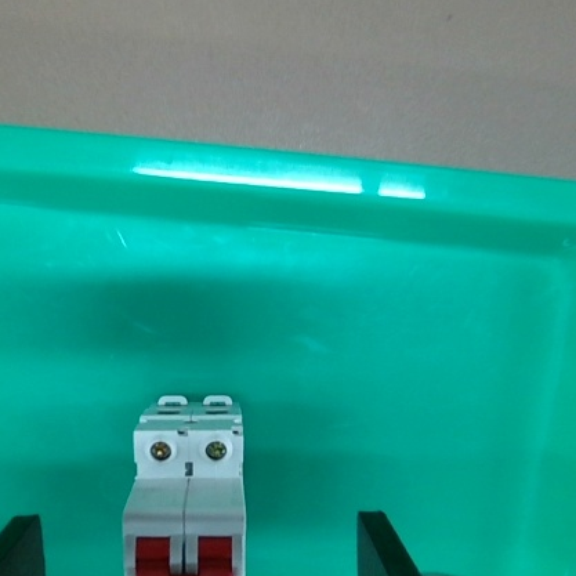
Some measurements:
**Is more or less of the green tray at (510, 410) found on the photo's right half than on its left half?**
more

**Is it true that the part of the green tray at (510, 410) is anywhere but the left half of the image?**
yes

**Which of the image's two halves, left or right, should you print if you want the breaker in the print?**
left

